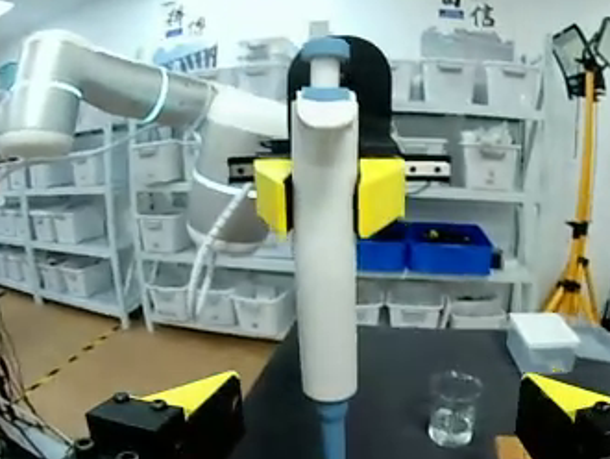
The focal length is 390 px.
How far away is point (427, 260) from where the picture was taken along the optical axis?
5.952 ft

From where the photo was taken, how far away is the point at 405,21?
2.155 metres

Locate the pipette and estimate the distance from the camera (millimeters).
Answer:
(326, 272), 142 millimeters

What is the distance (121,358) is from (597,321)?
3079mm

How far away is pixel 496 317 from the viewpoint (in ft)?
6.445

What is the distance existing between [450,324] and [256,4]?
2438 mm

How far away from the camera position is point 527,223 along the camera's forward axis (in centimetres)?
199.1

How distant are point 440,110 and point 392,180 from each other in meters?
1.782

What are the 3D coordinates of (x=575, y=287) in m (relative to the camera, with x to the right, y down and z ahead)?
(1.293, 0.281, 1.539)

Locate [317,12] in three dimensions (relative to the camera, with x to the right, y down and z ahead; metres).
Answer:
(0.020, -1.425, 2.294)

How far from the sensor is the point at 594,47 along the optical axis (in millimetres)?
1227

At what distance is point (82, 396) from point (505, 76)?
2692 millimetres

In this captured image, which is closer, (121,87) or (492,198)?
(121,87)

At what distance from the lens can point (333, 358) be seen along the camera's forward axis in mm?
151

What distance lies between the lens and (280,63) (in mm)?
1995

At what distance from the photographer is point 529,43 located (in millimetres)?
1969

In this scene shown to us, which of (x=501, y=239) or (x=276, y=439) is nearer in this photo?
(x=276, y=439)

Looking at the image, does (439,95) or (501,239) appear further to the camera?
(501,239)
